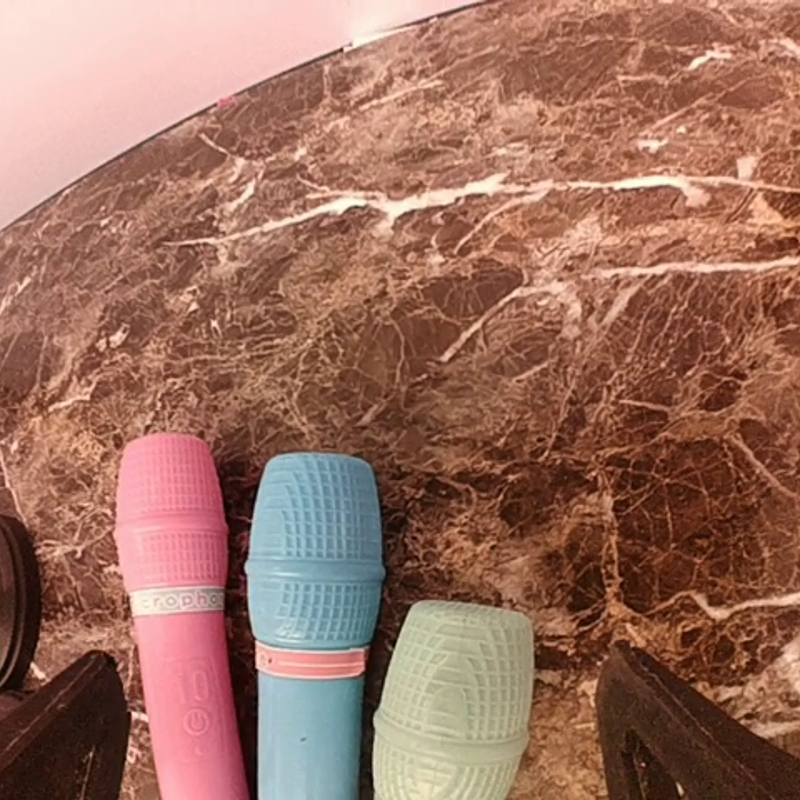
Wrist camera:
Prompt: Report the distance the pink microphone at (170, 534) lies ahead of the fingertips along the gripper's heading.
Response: 9.1 cm

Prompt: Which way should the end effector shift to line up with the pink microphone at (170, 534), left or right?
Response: Left

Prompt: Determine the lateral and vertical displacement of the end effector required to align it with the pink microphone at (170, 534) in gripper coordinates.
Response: Left: 6.9 cm / down: 3.8 cm

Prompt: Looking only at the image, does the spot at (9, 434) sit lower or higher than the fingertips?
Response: Higher

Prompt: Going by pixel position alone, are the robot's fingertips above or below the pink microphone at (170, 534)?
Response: Below

